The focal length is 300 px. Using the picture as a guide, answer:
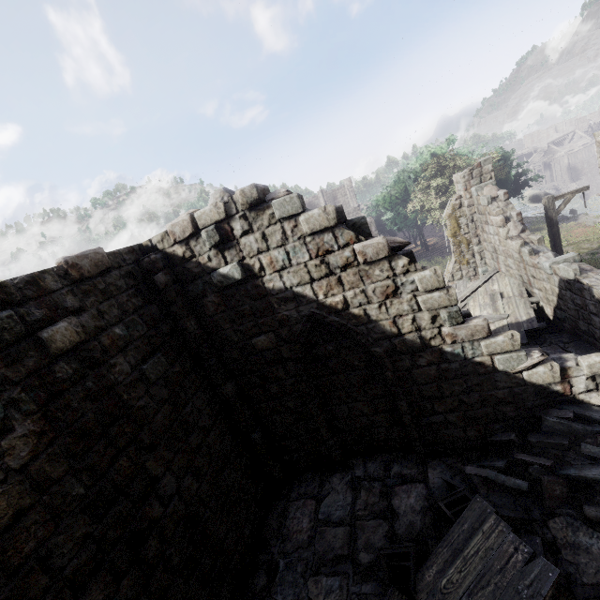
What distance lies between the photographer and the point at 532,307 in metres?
10.3

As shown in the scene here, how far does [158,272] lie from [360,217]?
13.8 feet

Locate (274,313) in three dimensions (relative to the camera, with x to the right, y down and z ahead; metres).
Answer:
(-0.55, 0.29, 6.39)

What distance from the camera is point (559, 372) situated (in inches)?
225

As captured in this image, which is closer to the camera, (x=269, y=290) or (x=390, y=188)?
(x=269, y=290)

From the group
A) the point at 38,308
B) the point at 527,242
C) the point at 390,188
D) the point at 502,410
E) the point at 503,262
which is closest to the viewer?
the point at 38,308

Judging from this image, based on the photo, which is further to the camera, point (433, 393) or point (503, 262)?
point (503, 262)

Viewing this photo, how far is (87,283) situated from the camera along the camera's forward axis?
15.8ft

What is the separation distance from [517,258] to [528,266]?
0.66 meters

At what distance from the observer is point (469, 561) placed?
441cm

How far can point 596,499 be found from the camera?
4.88 meters

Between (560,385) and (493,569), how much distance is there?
3597 mm

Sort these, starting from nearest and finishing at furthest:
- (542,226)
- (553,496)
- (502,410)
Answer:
(553,496) < (502,410) < (542,226)

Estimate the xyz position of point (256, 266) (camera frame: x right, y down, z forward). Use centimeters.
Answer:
(-89, -68, 614)

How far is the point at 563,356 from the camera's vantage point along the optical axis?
19.6ft

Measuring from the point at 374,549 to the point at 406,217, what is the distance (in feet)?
112

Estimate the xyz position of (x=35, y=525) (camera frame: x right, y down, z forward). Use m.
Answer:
(-2.92, 2.49, 3.31)

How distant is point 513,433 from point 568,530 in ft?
5.37

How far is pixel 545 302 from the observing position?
10.1 meters

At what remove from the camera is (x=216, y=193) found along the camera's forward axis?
5914 mm

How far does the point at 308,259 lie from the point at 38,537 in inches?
208

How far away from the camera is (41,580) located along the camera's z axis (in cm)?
322
